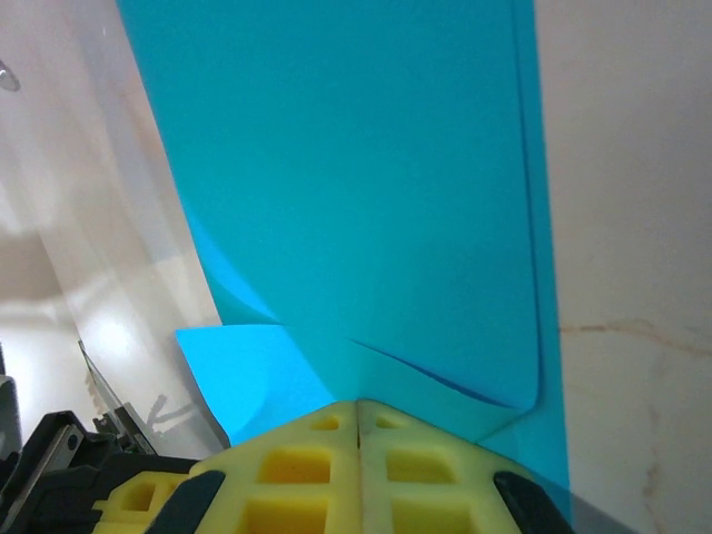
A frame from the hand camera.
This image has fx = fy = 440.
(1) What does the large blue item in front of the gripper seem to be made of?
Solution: It seems to be made of paper or thin card.
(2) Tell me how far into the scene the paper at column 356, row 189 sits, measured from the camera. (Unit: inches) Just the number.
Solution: 2.8
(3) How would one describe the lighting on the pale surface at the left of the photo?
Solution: It is brightly lit, with a glossy reflection and some soft shadows.
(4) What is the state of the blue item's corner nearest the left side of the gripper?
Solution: Folded over
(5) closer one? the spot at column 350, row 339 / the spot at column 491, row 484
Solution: spot at column 491, row 484
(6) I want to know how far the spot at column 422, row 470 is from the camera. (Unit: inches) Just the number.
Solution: 2.9
